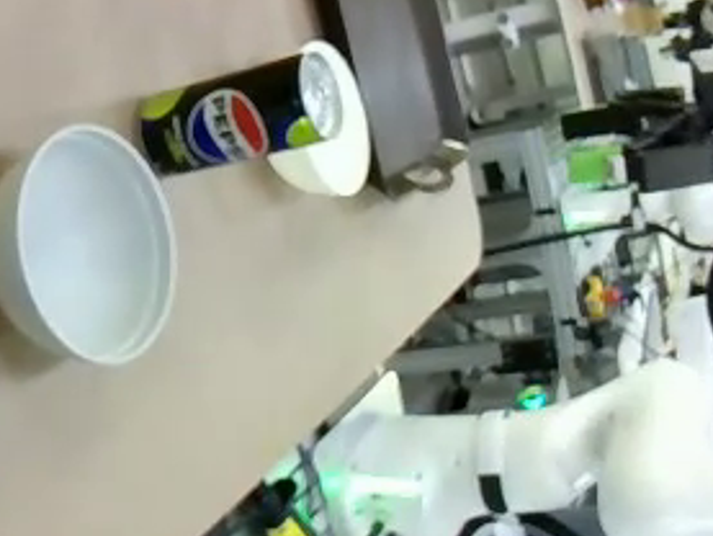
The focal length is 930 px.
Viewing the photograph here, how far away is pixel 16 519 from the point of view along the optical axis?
1.400 ft

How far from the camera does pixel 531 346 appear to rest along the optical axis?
2.094 metres

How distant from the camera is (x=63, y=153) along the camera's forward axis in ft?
1.448

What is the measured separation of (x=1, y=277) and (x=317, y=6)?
17.81 inches

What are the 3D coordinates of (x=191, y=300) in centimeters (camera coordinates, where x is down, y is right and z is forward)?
(2.0, -10.0, 56.3)

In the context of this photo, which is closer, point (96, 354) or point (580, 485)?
point (96, 354)

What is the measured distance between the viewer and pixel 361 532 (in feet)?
3.191

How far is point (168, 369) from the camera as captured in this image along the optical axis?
537 mm

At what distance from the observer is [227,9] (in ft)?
2.074

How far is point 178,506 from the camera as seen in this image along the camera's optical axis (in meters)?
0.534

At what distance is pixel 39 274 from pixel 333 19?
0.399 metres

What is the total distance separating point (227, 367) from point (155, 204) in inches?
5.98

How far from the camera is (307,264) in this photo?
0.687m

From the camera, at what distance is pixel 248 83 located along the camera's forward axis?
1.622 ft

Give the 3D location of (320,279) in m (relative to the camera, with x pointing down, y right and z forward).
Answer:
(0.009, -0.026, 0.704)

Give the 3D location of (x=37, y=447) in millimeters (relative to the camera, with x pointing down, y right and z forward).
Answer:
(91, -157, 442)

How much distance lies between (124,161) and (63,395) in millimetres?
126

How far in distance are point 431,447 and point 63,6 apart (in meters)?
0.638

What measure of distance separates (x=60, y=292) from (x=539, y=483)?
60.8cm
